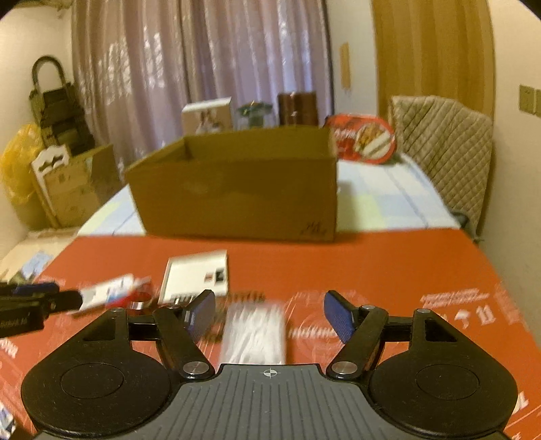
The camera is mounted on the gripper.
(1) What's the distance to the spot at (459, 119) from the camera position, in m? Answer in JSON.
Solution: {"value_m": 0.571}
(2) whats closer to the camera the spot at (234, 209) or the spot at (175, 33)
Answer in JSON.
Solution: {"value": "spot at (234, 209)"}
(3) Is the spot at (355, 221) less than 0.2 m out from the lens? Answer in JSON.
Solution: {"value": false}
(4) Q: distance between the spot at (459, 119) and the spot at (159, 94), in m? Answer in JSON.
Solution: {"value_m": 1.655}
